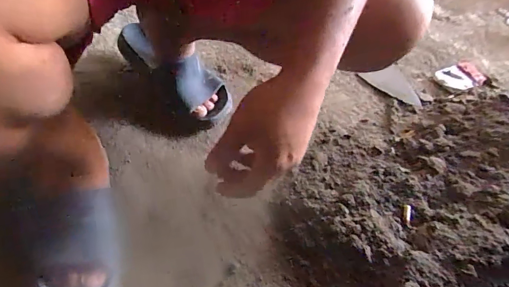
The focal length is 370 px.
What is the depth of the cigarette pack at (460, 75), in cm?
82.2
